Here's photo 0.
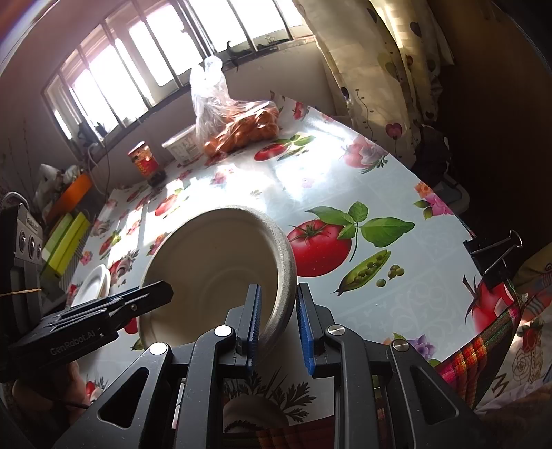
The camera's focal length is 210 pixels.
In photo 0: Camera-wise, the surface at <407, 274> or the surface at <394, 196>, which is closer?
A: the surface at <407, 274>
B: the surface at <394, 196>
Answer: A
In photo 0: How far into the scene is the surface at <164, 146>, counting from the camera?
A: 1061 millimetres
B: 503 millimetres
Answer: B
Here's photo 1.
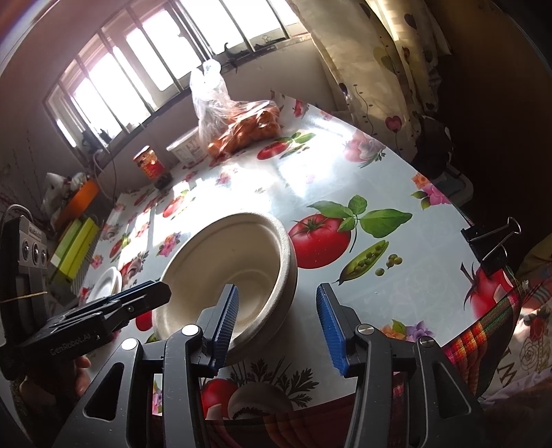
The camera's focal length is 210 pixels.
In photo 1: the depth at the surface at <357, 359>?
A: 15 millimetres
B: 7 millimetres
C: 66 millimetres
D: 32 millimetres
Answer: C
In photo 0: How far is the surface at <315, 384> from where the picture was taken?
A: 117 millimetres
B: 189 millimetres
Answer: A
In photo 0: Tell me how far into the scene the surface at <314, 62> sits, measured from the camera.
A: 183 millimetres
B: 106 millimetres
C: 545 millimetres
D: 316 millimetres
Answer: C
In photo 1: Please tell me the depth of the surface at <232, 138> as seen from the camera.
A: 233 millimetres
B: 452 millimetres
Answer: B
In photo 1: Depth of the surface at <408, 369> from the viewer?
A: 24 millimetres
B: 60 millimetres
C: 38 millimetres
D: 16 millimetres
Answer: B
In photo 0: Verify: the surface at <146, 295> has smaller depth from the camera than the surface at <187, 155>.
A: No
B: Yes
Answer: B
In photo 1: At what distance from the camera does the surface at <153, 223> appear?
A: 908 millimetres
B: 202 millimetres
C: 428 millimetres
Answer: C
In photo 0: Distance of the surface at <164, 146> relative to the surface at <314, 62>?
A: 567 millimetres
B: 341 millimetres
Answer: A
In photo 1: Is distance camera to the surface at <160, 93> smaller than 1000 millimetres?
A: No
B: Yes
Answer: B
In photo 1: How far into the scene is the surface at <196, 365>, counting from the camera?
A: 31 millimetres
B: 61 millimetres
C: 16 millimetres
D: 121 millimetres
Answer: B
